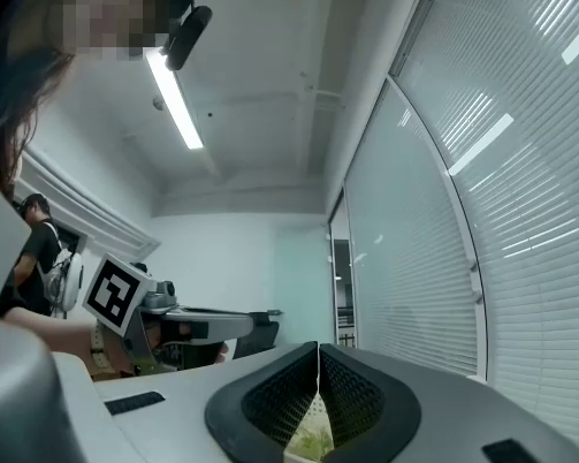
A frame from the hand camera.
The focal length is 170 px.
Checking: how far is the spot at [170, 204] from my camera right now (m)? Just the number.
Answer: 2.87
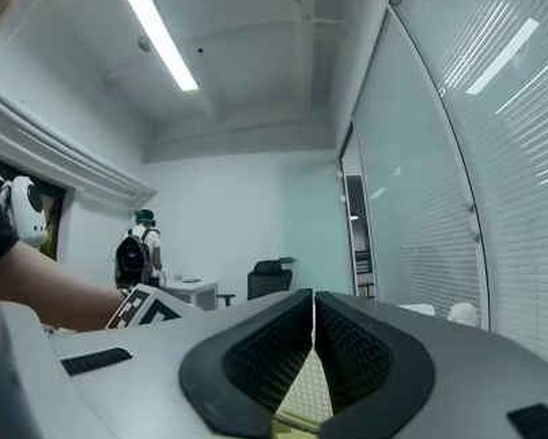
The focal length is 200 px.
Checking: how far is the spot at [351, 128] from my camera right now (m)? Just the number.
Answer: 1.92
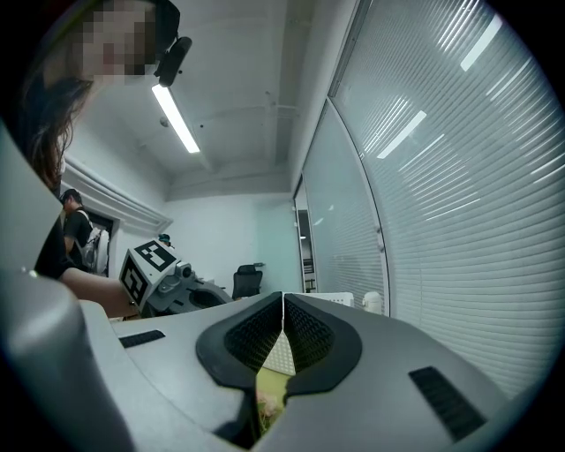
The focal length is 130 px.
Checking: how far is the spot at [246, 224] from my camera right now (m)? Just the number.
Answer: 2.53
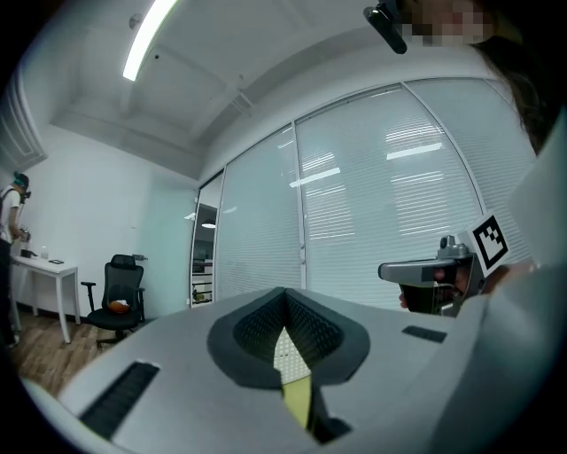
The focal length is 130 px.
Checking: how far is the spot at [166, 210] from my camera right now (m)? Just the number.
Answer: 1.65
